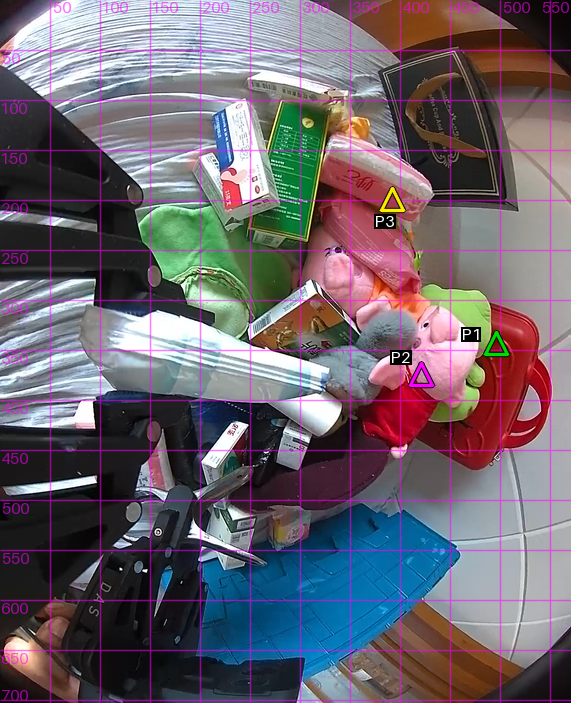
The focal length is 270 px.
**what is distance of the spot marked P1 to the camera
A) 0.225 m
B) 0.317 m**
B

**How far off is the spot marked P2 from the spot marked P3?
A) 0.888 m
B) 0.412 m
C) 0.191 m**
C

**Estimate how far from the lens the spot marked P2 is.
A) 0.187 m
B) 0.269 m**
B

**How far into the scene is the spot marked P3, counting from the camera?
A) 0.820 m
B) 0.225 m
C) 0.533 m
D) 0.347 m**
B

